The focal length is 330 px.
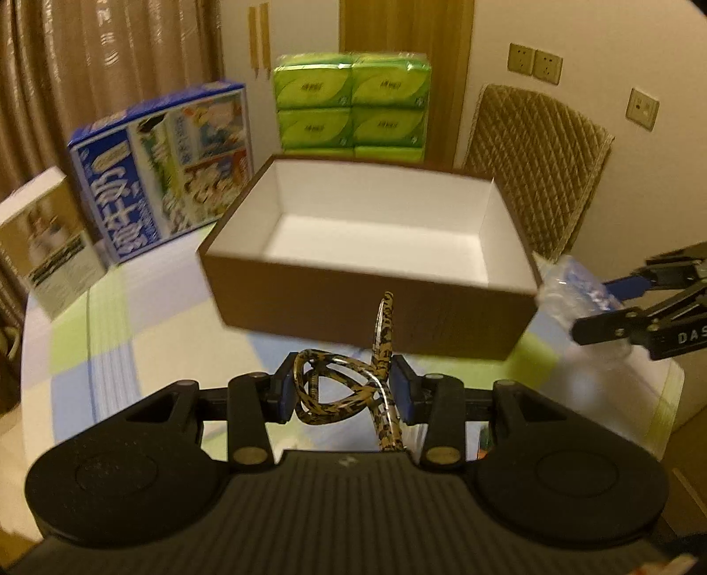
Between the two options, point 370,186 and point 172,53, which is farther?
point 172,53

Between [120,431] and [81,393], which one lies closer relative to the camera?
[120,431]

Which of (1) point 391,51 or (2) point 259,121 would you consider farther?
(2) point 259,121

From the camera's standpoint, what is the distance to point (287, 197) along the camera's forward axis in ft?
1.726

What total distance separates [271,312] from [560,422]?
31.2cm

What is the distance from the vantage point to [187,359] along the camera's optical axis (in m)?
0.348

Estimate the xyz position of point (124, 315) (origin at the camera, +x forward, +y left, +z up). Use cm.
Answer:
(38.8, 31.5, -4.9)

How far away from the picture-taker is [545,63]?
2.115 feet

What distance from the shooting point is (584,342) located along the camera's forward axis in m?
0.175

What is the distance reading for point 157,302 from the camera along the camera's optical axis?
408mm

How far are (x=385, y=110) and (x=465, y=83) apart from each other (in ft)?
1.991

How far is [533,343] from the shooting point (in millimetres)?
367

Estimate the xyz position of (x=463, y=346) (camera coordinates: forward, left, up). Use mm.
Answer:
(335, -127, -71)

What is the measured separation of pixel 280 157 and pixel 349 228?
0.525 feet

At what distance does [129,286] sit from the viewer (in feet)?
1.404

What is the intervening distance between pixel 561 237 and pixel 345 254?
0.685 meters

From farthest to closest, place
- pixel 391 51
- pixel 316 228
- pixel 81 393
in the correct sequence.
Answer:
pixel 391 51, pixel 316 228, pixel 81 393

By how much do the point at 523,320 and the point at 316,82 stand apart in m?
0.471

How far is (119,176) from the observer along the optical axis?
0.380 meters

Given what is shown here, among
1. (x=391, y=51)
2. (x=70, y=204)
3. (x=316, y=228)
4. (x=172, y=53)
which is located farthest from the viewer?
(x=172, y=53)

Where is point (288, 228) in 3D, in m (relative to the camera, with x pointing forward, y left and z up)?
(0.529, 0.095, 0.087)

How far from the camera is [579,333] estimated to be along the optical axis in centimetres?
17.8

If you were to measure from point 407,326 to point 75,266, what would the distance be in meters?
0.489
